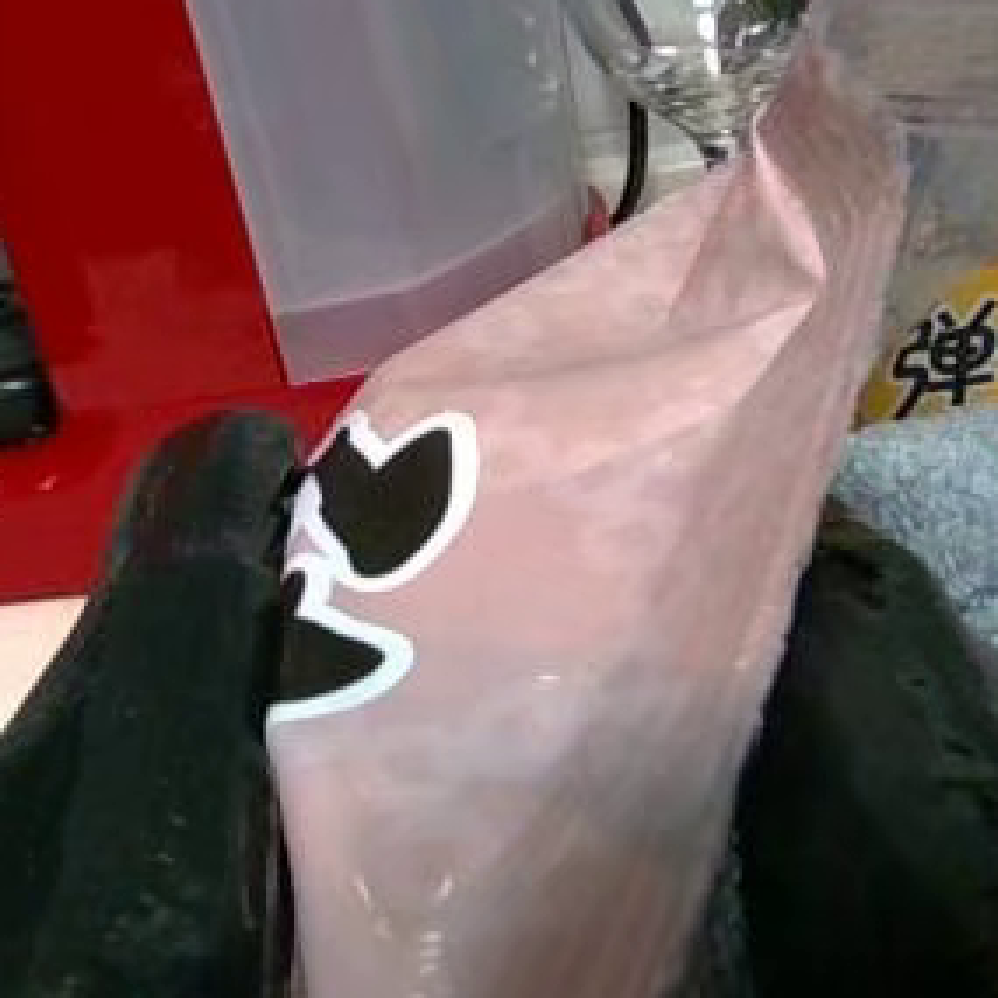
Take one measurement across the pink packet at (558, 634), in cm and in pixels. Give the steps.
Real size ≈ 2.5 cm
Opposite edges: (292, 553), (765, 697)
Apparent size = √((765 - 292)² + (697 - 553)²) = 494 px
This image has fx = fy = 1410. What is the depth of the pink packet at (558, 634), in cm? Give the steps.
Distance = focal length · real size / apparent size = 1410 · 2.5 / 494 = 7.1 cm
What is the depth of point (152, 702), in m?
0.06
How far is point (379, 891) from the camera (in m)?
0.06
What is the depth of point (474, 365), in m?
0.08
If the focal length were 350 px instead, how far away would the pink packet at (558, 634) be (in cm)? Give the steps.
Distance = focal length · real size / apparent size = 350 · 2.5 / 494 = 1.8 cm
